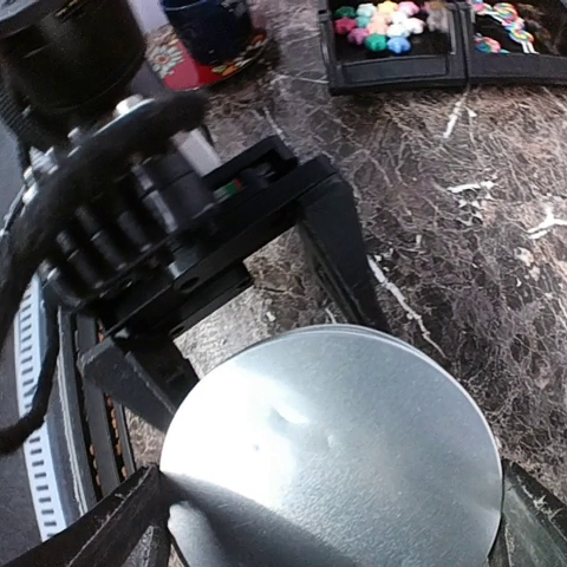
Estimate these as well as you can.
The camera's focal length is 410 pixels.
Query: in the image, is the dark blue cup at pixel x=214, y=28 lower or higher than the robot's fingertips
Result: higher
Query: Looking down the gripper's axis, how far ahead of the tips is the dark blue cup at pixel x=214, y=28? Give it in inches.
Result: 14.2
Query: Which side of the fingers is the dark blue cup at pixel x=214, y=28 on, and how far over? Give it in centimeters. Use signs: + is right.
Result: -11.5
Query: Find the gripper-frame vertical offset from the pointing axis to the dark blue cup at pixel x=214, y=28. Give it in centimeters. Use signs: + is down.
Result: -17.3
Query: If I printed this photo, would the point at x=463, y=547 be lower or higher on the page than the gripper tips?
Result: lower
